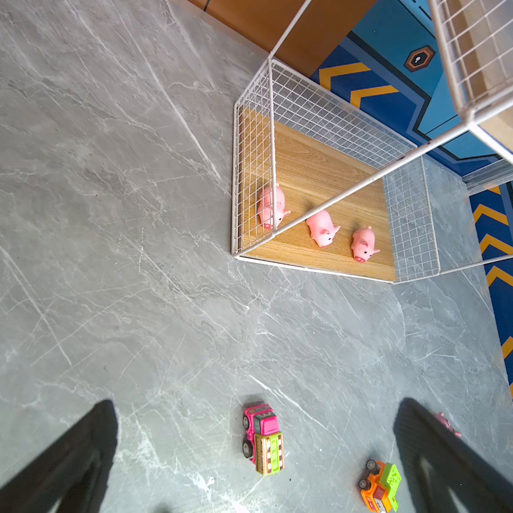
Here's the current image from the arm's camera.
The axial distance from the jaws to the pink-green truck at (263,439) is 104 mm.
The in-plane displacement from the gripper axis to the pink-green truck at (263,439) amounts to 7 mm right and 177 mm down.
